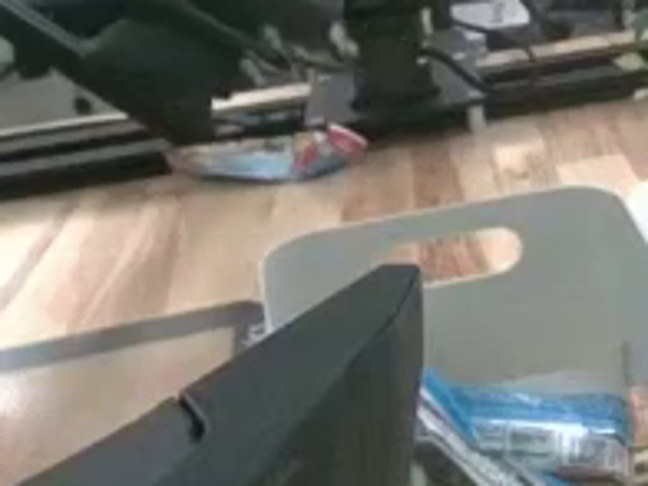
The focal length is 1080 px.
Question: Could you estimate how far the surface at (x=365, y=38) is from the camera? Reply in plain English.
Answer: Close to 75.2 cm.

Question: Which one's nearer, the surface at (x=34, y=285) or the surface at (x=54, y=408)? Reply in plain English.
Answer: The surface at (x=54, y=408) is nearer.

Question: depth of the surface at (x=418, y=147)
Reply in plain English.
Answer: About 74.4 cm from the camera.

Question: Where along the depth axis is the surface at (x=209, y=315), counting from the camera? Reply in plain English.
Answer: Its depth is about 57.5 cm.

Question: I need to know: is the surface at (x=170, y=375) over 100 cm from the camera? Answer yes or no.
Answer: no

